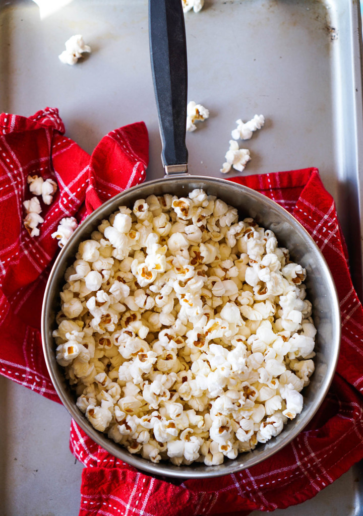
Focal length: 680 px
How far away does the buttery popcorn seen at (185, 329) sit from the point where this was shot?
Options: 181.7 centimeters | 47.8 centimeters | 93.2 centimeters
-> 47.8 centimeters
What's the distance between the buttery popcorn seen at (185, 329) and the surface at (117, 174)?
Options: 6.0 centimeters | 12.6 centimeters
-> 12.6 centimeters
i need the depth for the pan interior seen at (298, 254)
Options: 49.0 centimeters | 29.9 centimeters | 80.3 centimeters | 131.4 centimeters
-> 49.0 centimeters
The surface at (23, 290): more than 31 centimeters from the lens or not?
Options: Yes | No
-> Yes
